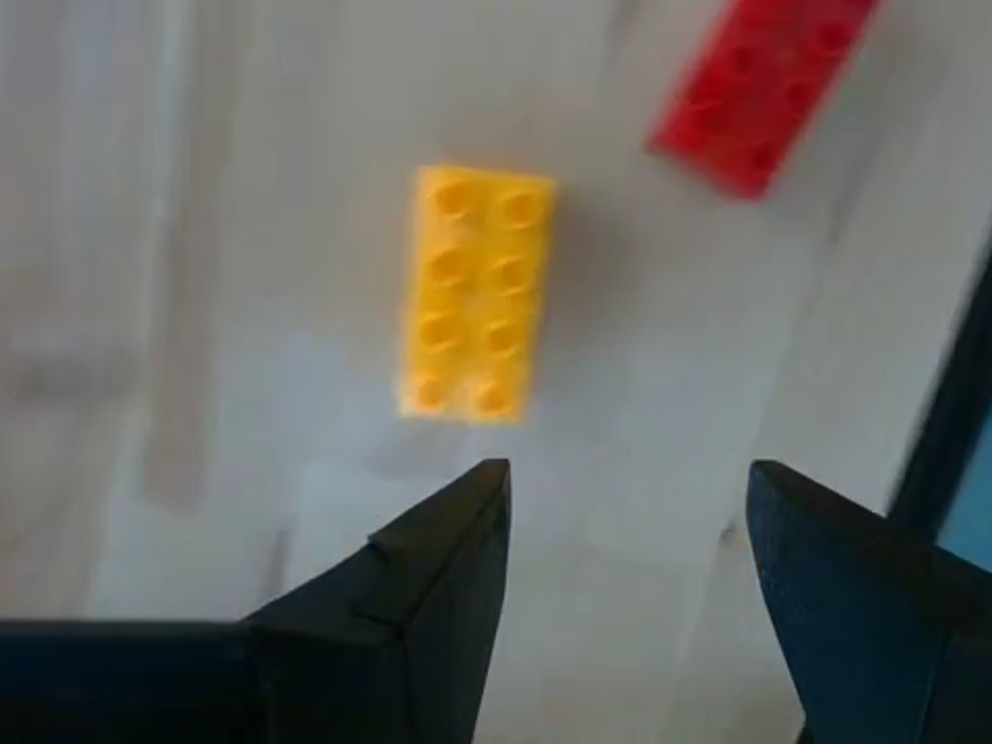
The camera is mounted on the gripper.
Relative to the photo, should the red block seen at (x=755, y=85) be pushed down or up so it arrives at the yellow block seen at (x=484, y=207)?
down

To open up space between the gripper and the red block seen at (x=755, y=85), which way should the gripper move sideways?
left

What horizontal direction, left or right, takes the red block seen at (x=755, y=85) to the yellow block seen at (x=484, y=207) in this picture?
left

